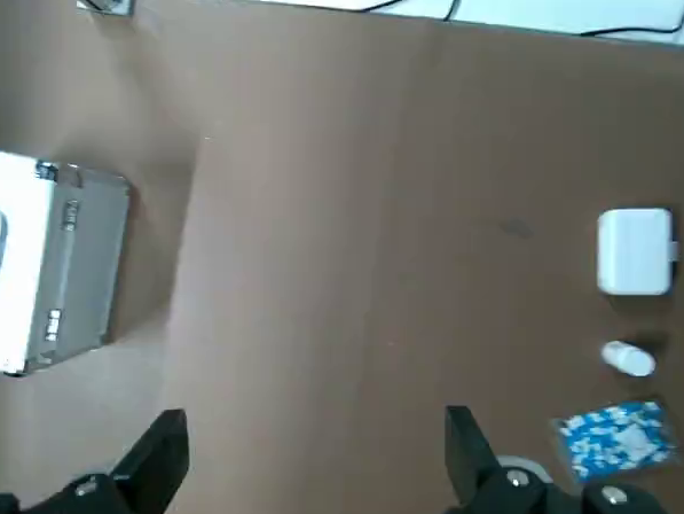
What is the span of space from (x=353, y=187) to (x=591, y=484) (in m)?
0.505

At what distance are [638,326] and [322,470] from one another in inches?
18.46

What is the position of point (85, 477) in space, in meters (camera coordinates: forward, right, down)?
(0.099, -0.058, 0.049)

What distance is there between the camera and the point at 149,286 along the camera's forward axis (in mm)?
637

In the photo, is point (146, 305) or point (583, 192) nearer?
point (583, 192)

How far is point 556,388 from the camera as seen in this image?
58.9 cm

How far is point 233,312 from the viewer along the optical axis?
2.056 feet

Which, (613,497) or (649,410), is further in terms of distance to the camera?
(649,410)

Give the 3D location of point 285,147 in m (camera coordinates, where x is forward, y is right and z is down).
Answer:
(0.615, -0.078, -0.152)

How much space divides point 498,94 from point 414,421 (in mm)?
456

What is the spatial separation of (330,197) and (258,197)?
3.99 inches

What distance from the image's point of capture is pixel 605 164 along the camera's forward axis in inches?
22.72

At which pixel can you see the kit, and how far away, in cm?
(46, 277), 50.2 cm

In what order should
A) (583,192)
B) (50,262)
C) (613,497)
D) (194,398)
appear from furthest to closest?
1. (194,398)
2. (583,192)
3. (50,262)
4. (613,497)

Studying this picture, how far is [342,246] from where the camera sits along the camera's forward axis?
0.611 m

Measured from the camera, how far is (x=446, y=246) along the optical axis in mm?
598

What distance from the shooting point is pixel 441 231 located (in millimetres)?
598

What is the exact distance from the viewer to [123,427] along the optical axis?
2.120 ft
